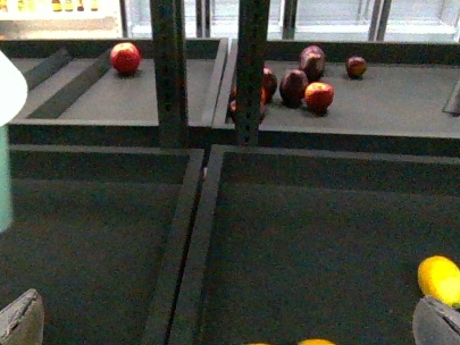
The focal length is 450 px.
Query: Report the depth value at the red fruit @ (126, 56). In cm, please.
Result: 148.5 cm.
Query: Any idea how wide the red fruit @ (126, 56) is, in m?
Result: 0.101 m.
